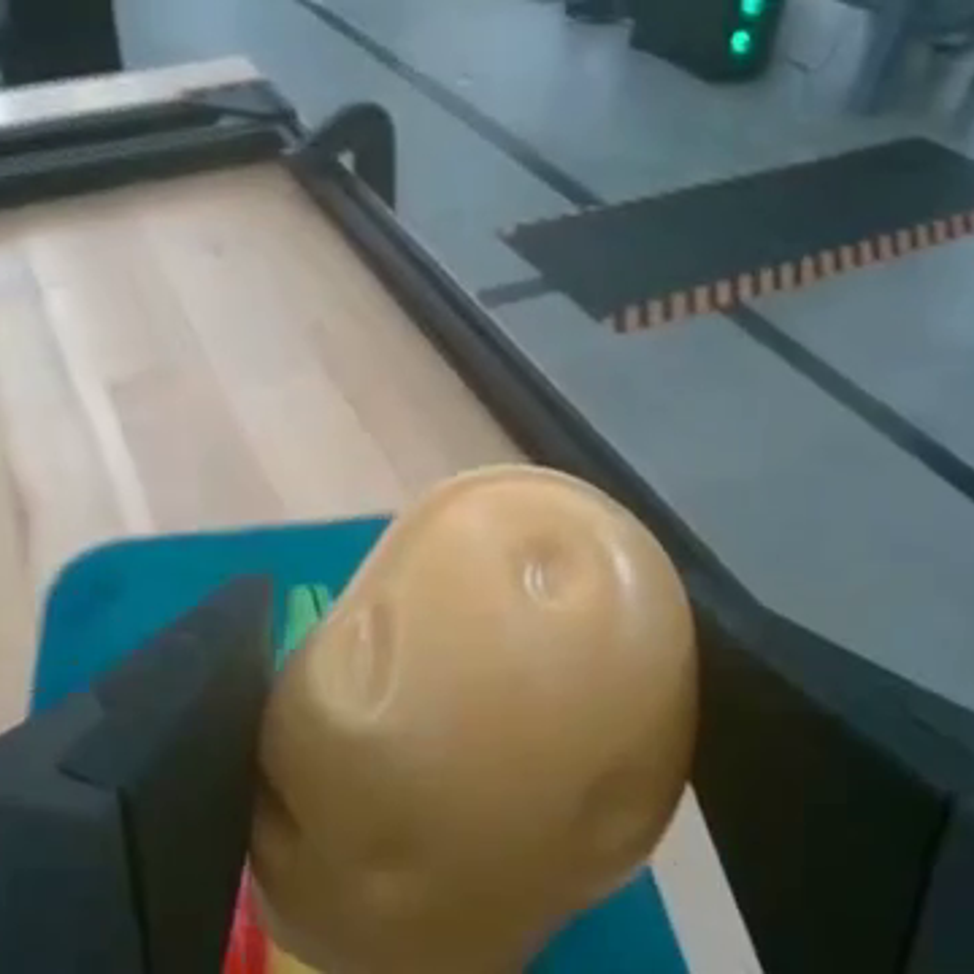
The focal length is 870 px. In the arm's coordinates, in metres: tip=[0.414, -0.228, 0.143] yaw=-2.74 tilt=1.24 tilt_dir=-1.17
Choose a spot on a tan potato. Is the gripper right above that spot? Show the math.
Tan potato: pixel (482, 721)
Where the gripper would land: (453, 630)
Error right in the image: about 0.000 m
Error up in the image: about -0.024 m
Image right, in the arm's axes = (cos(yaw), sin(yaw)) = (cos(-2.74), sin(-2.74)) = (-0.920, -0.391)
Image up, in the arm's axes = (-sin(yaw), cos(yaw)) = (0.391, -0.920)
Move = error right * image right + error up * image up = 0.000 * (-0.920, -0.391) + (-0.024) * (0.391, -0.920) = (-0.009, 0.022) m
Goal = tip + move = (0.414, -0.228) + (-0.009, 0.022) = (0.405, -0.206) m
Length of the move = sqrt((-0.009)^2 + 0.022^2) = 0.024 m
Lined up (within 0.02 m)? 0.024 >= 0.02, so no
